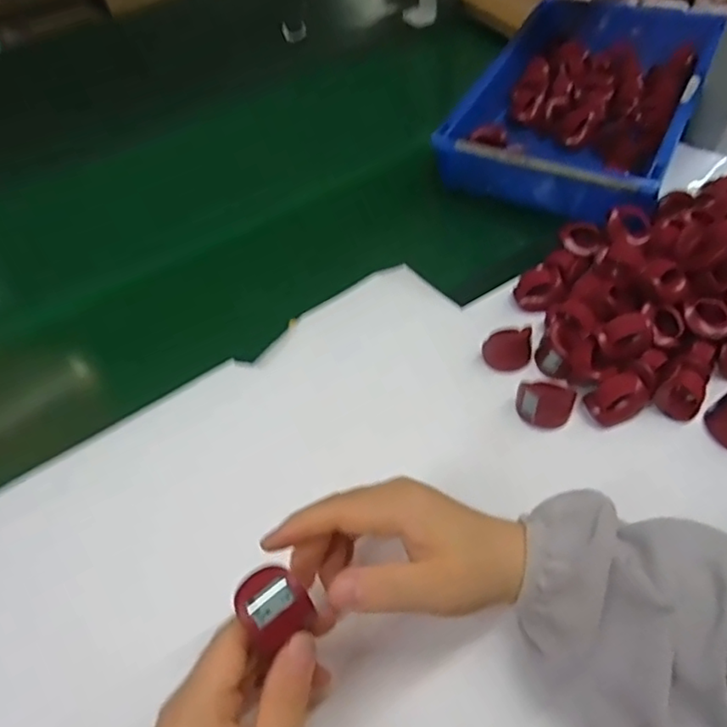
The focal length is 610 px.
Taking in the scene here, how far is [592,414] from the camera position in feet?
1.367

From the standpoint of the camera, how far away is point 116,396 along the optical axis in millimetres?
1503

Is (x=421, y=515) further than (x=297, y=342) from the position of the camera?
No

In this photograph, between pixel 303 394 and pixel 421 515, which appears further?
pixel 303 394

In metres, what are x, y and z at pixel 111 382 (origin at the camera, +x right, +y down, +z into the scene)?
(-0.597, 0.043, 1.496)

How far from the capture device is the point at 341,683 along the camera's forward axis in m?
0.344

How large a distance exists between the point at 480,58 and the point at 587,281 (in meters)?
0.529

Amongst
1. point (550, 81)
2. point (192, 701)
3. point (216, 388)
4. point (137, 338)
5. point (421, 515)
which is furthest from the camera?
point (137, 338)

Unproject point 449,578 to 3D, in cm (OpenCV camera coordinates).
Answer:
(4.2, 10.4, 29.4)

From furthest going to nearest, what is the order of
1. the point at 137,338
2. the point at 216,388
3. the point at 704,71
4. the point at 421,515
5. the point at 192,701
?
the point at 137,338
the point at 704,71
the point at 216,388
the point at 421,515
the point at 192,701

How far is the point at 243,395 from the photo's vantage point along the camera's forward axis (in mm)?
483

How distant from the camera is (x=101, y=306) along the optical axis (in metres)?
1.421

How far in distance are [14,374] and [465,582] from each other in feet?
4.440

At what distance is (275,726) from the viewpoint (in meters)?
0.273

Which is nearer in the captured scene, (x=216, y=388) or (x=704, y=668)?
(x=704, y=668)

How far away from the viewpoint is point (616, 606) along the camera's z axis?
0.953 ft

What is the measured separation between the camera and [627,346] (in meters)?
0.410

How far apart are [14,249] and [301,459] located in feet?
3.599

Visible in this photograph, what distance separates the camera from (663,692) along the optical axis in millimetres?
281

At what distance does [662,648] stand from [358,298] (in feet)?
1.089

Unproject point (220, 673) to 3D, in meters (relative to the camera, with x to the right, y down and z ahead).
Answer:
(-0.064, 0.139, 0.281)

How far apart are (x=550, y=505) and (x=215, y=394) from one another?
26.6 cm

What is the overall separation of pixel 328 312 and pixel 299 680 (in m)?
0.289
